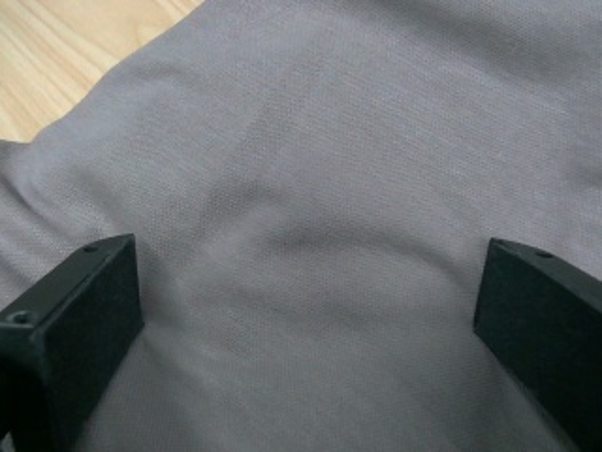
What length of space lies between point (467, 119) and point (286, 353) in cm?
10.6

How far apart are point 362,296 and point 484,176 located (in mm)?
60

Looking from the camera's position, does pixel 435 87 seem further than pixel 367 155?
Yes

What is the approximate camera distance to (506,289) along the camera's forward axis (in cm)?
9.5

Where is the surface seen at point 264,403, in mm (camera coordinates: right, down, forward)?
(-9, 42, 97)

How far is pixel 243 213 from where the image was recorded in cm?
12.3

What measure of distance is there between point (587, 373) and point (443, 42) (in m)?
0.135

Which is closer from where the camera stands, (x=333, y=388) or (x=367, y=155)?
(x=333, y=388)

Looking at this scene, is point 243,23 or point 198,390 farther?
point 243,23

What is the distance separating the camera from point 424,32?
16.6cm

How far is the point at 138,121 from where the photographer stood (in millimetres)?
129

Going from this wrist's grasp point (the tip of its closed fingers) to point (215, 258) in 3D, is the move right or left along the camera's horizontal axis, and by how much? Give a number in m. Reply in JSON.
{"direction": "left", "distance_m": 0.024}

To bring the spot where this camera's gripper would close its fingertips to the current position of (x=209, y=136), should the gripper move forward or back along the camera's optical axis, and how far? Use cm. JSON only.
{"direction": "forward", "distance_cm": 2.1}

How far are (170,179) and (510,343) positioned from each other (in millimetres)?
98

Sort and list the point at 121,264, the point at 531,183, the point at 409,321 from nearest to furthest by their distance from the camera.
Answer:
the point at 121,264
the point at 409,321
the point at 531,183

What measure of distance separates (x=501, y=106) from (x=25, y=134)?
0.161 metres

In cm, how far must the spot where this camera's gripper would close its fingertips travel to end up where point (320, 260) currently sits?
0.9

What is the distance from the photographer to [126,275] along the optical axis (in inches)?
3.57

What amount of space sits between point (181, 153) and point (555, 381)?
0.111 meters

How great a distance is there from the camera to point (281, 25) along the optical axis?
161mm

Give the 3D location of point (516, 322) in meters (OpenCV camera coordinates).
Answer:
(0.046, 0.021, 0.092)

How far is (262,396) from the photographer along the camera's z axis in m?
0.098

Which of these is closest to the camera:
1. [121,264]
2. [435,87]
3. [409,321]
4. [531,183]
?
[121,264]

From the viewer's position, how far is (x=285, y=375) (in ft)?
0.334

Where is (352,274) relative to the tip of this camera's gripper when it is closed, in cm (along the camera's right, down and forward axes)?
(1.5, 0.7, 0.3)

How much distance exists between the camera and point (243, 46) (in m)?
0.161

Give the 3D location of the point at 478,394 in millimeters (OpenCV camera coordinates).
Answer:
(41, 39, 98)
